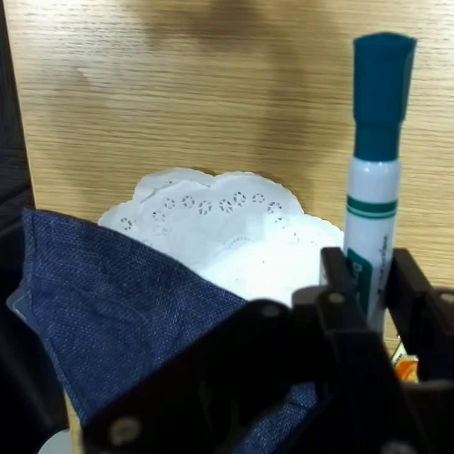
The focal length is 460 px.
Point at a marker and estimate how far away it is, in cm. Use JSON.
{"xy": [384, 49], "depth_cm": 12.5}
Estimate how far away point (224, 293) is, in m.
0.437
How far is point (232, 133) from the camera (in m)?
0.388
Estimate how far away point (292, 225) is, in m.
0.409
